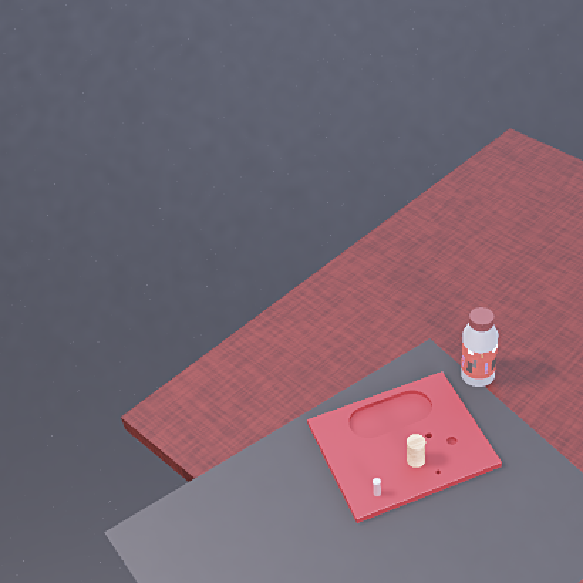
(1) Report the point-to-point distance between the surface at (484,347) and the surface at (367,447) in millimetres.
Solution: 189
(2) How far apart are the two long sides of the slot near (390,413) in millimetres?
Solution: 52
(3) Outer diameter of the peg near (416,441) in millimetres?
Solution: 22
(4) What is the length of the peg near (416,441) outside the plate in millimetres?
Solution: 36
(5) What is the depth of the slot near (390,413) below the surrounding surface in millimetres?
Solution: 6
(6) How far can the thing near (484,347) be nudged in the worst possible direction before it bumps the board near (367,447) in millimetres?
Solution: 22
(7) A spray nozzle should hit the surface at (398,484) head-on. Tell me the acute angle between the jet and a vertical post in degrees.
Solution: 0
